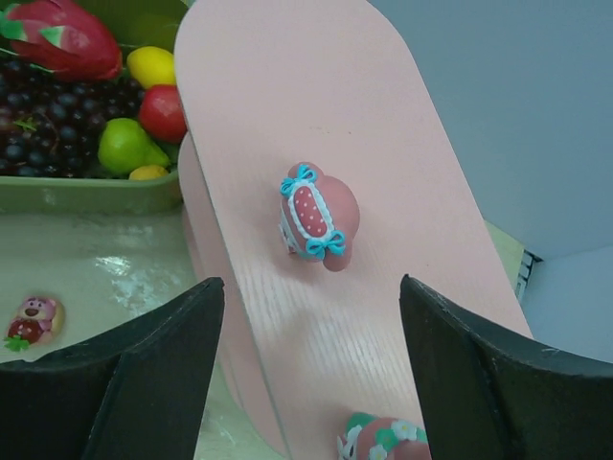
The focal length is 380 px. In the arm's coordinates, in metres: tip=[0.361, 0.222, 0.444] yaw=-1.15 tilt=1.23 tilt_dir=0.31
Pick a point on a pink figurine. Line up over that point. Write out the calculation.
Pink figurine: pixel (320, 211)
Going straight down, the gripper lands at: (272, 307)
Gap right in the picture ≈ 0.010 m
Gap up in the picture ≈ 0.038 m
Picture right, in the arm's axes = (cos(yaw), sin(yaw)) = (cos(-1.15), sin(-1.15)) = (0.408, -0.913)
Picture up, in the arm's axes = (-sin(yaw), cos(yaw)) = (0.913, 0.408)
Move = gap right · picture right + gap up · picture up = 0.010 · (0.408, -0.913) + 0.038 · (0.913, 0.408) = (0.039, 0.006) m
Target = tip + move = (0.361, 0.222) + (0.039, 0.006) = (0.400, 0.228) m
Distance to move = √(0.039² + 0.006²) = 0.039 m
Lined up already (within 0.02 m)? 0.039 ≥ 0.02, so no
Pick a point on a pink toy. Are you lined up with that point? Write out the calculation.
Pink toy: pixel (371, 438)
Going straight down, the gripper lands at: (272, 307)
Gap right in the picture ≈ 0.040 m
Gap up in the picture ≈ -0.063 m
Picture right, in the arm's axes = (cos(yaw), sin(yaw)) = (cos(-1.15), sin(-1.15)) = (0.408, -0.913)
Picture up, in the arm's axes = (-sin(yaw), cos(yaw)) = (0.913, 0.408)
Move = gap right · picture right + gap up · picture up = 0.040 · (0.408, -0.913) + (-0.063) · (0.913, 0.408) = (-0.041, -0.062) m
Target = tip + move = (0.361, 0.222) + (-0.041, -0.062) = (0.320, 0.160) m
Distance to move = √((-0.041)² + (-0.062)²) = 0.074 m
Lined up (within 0.02 m)? 0.074 ≥ 0.02, so no
